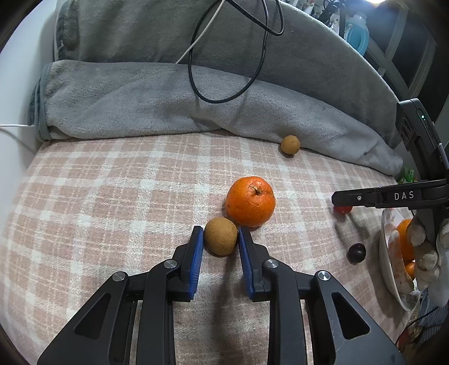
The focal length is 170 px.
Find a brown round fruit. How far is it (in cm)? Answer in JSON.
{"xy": [220, 235], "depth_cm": 11.3}
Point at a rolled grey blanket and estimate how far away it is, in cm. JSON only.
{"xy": [167, 104], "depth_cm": 16.7}
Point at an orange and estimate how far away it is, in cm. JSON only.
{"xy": [251, 200], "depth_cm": 12.3}
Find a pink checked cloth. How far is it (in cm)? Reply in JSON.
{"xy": [112, 196], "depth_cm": 12.5}
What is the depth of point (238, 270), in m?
0.12
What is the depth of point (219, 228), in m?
0.12
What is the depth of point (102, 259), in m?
0.09
